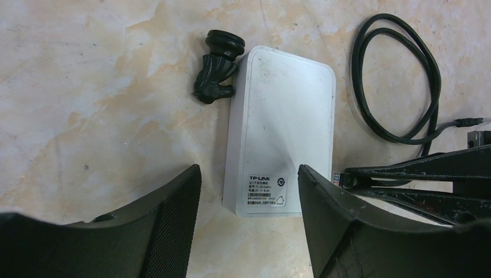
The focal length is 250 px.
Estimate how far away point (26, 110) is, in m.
0.12
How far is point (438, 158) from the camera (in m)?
0.15
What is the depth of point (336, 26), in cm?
20.9
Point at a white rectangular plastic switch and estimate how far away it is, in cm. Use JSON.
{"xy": [282, 106], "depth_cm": 15.6}
